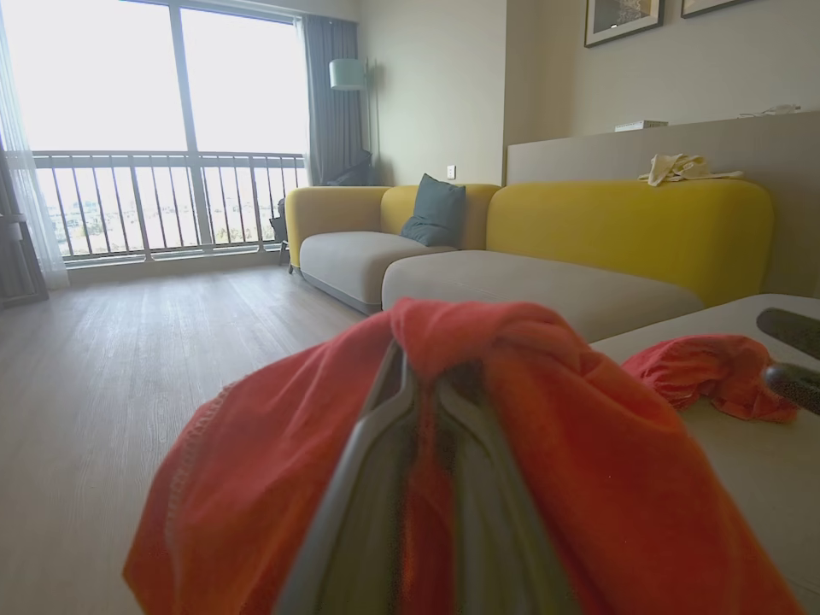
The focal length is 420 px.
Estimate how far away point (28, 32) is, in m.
2.547
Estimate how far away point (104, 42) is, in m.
2.782
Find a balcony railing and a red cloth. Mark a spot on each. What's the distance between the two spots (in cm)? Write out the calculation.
Balcony railing: at (147, 203), depth ≈ 311.9 cm
Red cloth: at (698, 366), depth ≈ 51.0 cm
Difference across the image ≈ 261.7 cm
Depth difference = 311.9 - 51.0 = 260.9 cm
Distance = sqrt(difference across the image^2 + depth difference^2) = sqrt(261.7^2 + 260.9^2) = 369.5 cm
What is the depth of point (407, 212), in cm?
265.0
